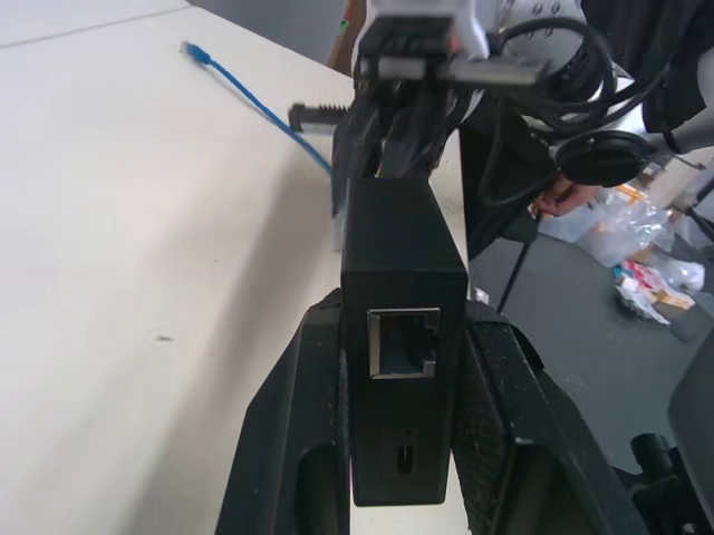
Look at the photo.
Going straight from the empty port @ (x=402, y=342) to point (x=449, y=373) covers 1.0 cm.
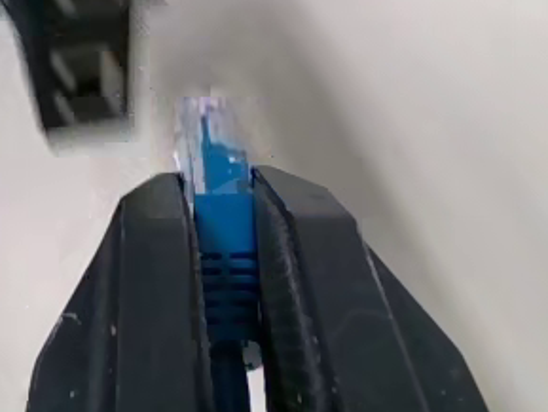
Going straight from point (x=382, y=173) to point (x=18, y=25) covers 12.2 cm.
